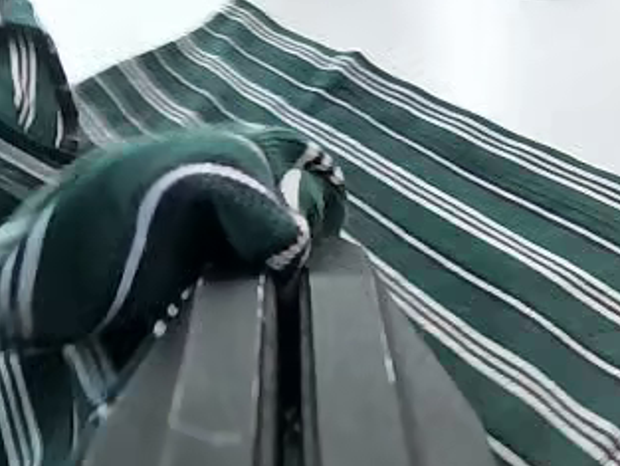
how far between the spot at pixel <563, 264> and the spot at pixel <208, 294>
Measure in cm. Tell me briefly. ~16.4 cm
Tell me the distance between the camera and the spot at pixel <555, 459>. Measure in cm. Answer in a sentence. The spot at pixel <555, 459> sits about 16.4 cm away.
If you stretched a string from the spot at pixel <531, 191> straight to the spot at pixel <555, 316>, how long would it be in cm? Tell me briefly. Roughly 5.7 cm.
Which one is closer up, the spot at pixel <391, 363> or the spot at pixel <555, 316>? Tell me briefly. The spot at pixel <391, 363>.
